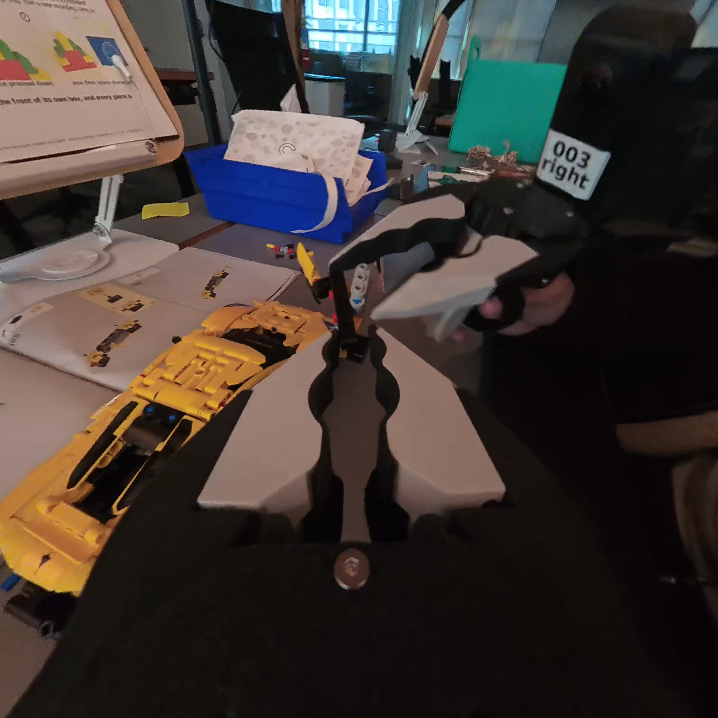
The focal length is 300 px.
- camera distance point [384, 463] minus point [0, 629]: -7.3 cm
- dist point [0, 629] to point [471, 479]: 25.1 cm
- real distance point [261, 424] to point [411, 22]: 744.3 cm
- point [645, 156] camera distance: 17.1 cm
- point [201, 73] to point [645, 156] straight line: 75.4 cm
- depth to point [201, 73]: 57.7 cm
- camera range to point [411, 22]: 495.9 cm
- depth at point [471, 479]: 6.8 cm
